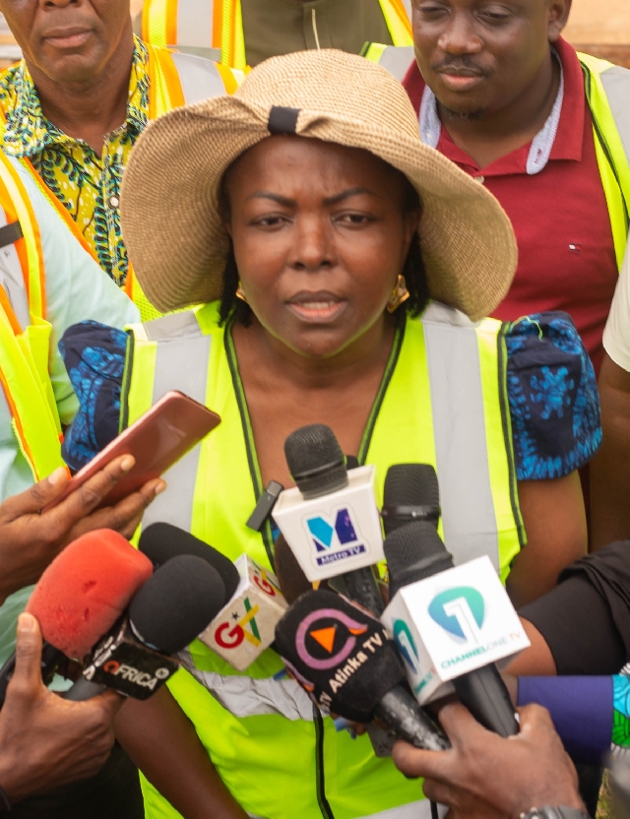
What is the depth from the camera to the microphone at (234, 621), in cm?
185.7
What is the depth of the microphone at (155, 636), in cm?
176.0
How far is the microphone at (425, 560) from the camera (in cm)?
171.4
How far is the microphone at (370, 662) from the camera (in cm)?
173.1
